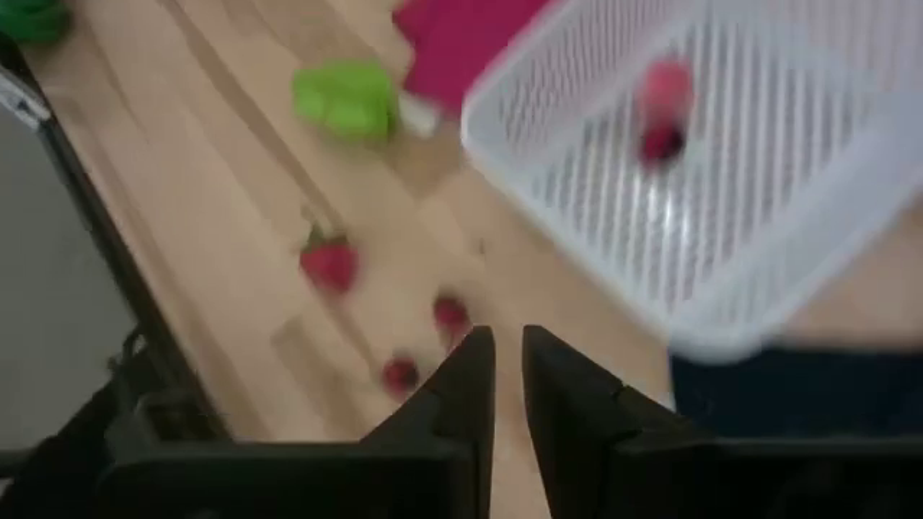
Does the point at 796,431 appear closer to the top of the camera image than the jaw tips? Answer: No.
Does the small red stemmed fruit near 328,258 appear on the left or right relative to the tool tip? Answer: It's left for the small red stemmed fruit near 328,258.
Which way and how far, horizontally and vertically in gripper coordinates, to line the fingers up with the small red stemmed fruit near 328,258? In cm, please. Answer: Aligning the claw with the small red stemmed fruit near 328,258 in gripper coordinates takes 9.1 cm left and 4.0 cm down.
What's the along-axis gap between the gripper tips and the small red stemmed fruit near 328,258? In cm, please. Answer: 16.7 cm along the approach axis.
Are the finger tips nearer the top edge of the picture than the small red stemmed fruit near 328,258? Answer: No.
